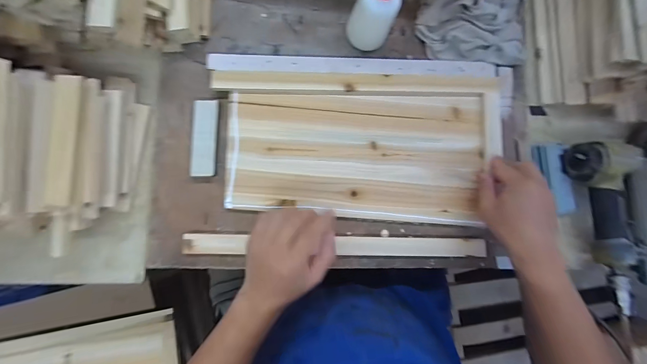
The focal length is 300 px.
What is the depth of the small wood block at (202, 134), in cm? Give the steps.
Edge pixels: (206, 99), (202, 177)
Real span ≈ 11.1 cm
Span in pixels = sqrt((206 - 202)^2 + (177 - 99)^2) = 78 px
Depth = focal length * real span / span in pixels = 300 * 11.1 / 78 = 42.7 cm
